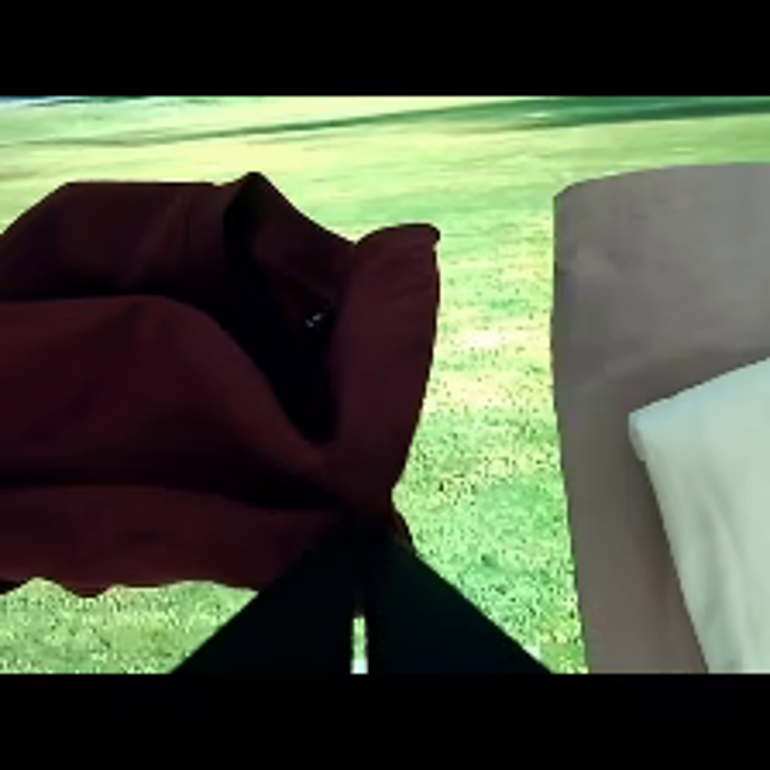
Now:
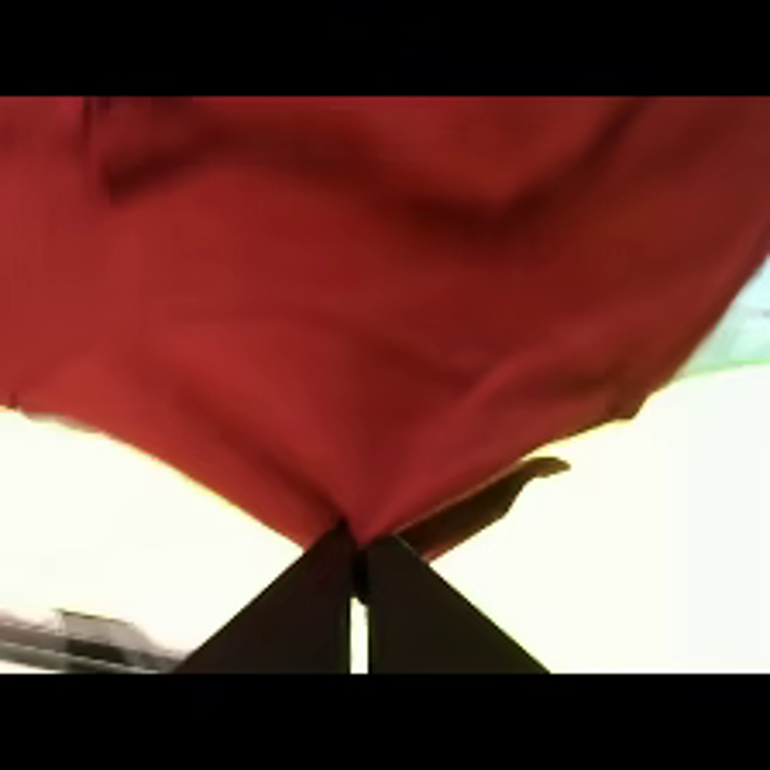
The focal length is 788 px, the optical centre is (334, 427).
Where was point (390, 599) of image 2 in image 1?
on the gripper
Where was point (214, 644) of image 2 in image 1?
on the gripper
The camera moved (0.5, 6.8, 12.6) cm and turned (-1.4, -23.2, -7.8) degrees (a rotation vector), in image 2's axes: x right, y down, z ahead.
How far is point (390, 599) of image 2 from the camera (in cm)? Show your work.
Match in image 1: it moves with the camera, so can't triangulate
Depth ≈ 12.2 cm
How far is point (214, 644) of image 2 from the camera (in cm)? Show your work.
Match in image 1: it moves with the camera, so can't triangulate
Depth ≈ 11.5 cm
